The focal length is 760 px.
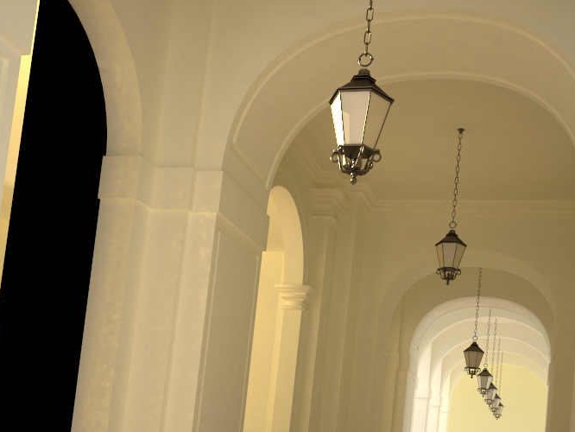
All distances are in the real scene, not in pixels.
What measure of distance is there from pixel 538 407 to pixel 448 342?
1364 centimetres

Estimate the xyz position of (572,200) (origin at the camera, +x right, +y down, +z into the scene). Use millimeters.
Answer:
(5590, -290, 15072)

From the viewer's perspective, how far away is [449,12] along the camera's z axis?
7861mm

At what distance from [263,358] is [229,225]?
523 inches

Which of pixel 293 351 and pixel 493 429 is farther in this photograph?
pixel 493 429

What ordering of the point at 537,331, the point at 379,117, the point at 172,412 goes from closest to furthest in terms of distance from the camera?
the point at 379,117 < the point at 172,412 < the point at 537,331

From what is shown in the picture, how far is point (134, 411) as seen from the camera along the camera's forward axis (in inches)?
290

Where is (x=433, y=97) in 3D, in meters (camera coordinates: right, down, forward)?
(2.16, -1.70, 11.73)

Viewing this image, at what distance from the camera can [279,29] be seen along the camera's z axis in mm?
8298

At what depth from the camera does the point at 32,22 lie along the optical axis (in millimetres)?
5147

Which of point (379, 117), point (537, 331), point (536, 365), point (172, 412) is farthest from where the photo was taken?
point (536, 365)

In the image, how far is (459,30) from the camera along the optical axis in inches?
319

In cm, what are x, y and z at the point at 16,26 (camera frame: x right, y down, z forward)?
(-164, -112, 500)

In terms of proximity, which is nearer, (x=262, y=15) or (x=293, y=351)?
(x=262, y=15)

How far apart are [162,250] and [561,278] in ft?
31.9

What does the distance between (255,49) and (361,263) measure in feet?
27.3

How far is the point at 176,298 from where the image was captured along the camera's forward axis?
301 inches

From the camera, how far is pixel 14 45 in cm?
501

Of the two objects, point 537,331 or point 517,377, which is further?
point 517,377

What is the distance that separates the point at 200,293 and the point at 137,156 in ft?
4.82

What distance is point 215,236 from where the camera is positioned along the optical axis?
25.7ft

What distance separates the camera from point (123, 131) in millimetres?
7987

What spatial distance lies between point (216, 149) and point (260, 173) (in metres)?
1.06
